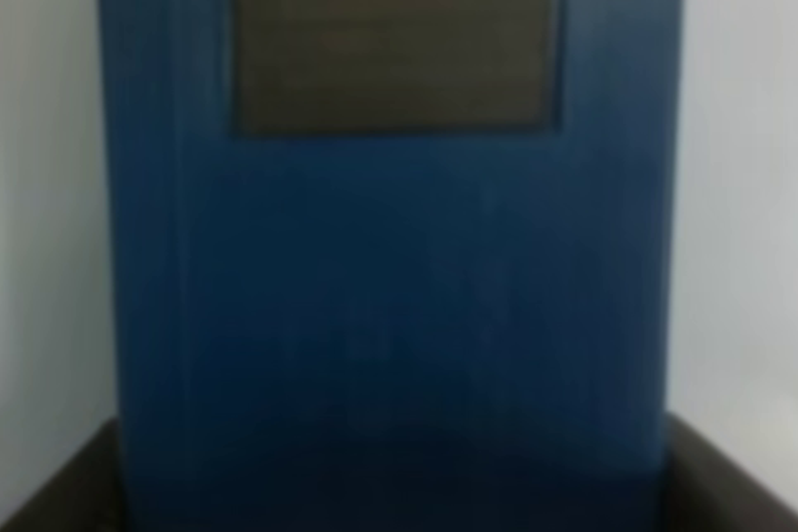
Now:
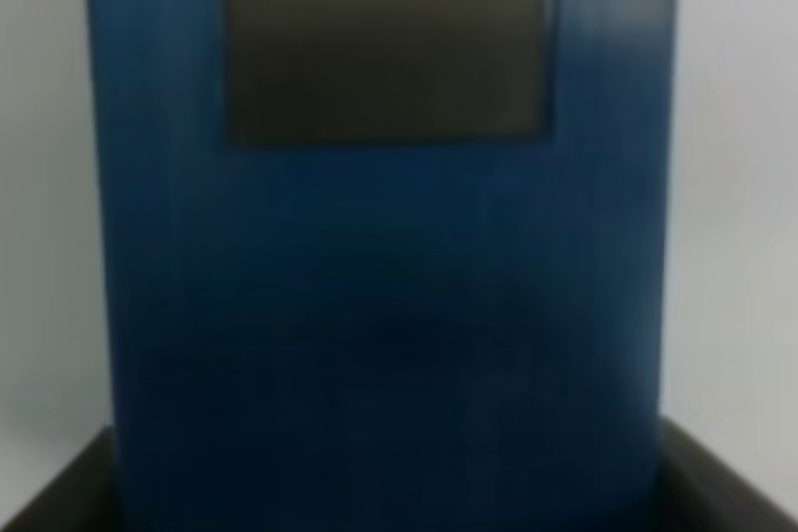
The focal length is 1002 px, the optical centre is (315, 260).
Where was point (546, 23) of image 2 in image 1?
moved
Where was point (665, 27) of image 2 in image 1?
moved
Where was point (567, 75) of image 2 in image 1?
moved
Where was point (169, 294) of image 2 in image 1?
moved
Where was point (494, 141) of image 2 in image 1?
moved
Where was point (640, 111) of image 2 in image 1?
moved
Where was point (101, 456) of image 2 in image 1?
on the gripper
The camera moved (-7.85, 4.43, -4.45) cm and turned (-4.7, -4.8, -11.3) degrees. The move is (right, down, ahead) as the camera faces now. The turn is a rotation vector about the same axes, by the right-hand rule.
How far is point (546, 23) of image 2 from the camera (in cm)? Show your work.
In image 1: it moved, so can't triangulate
Depth by eye ≈ 9.1 cm
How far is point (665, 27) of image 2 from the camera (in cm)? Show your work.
In image 1: it moved, so can't triangulate
Depth by eye ≈ 9.1 cm
